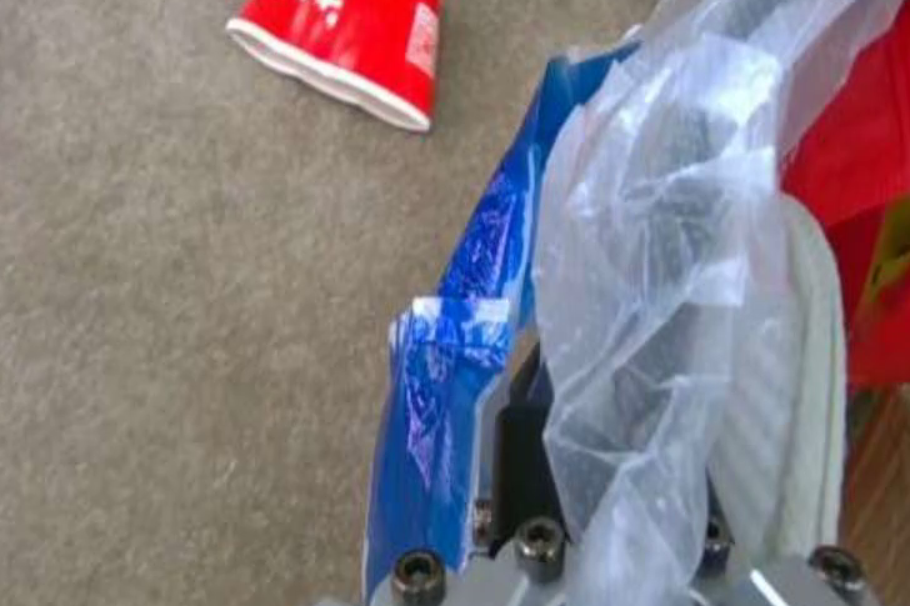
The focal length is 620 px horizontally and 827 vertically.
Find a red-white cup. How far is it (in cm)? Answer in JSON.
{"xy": [351, 18], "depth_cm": 44.9}
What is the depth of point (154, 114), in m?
0.433
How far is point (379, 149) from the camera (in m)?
0.460
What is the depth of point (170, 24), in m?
0.460
